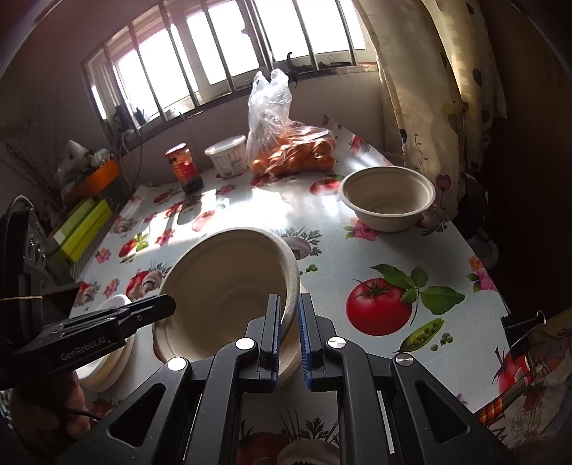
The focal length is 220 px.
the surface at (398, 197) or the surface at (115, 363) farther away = surface at (398, 197)
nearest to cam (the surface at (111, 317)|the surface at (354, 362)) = surface at (354, 362)
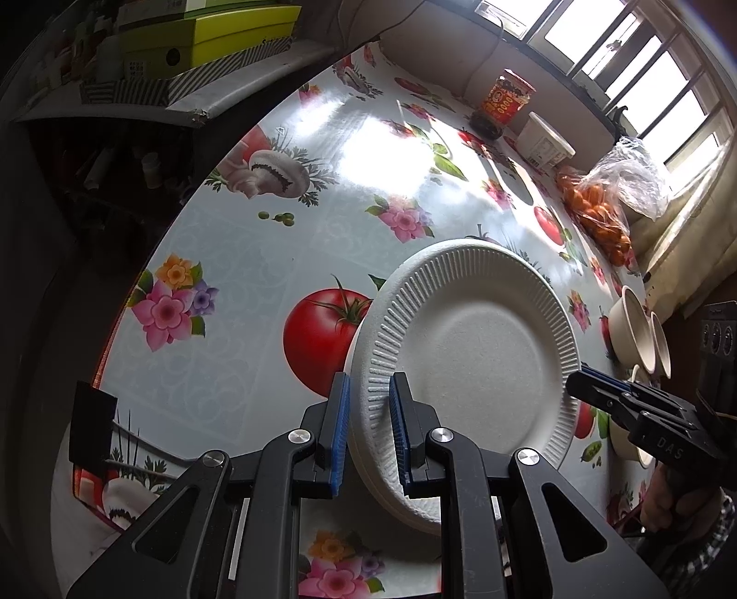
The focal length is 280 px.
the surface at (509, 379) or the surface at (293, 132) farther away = surface at (293, 132)
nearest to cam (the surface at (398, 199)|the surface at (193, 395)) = surface at (193, 395)
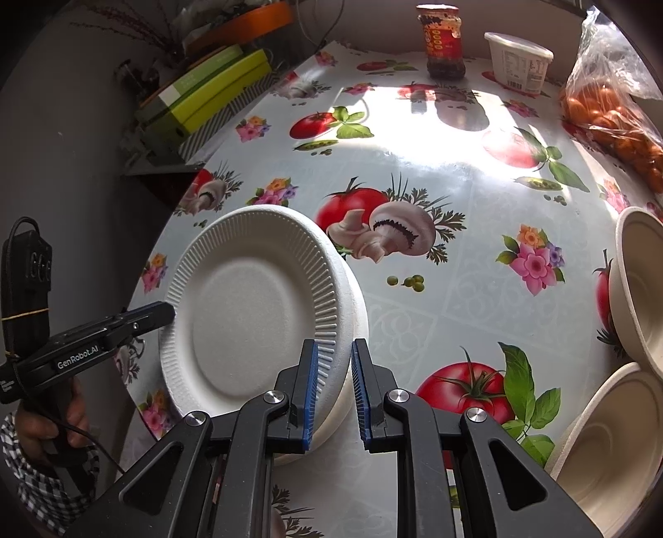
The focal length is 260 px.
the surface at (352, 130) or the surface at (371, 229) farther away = surface at (352, 130)
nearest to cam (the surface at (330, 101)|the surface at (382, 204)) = surface at (382, 204)
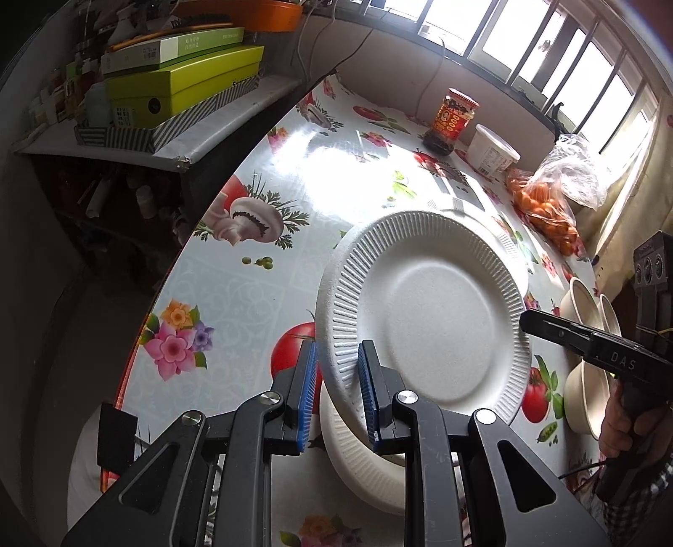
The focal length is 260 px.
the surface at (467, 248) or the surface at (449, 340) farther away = surface at (467, 248)
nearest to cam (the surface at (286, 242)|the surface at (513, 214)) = surface at (286, 242)
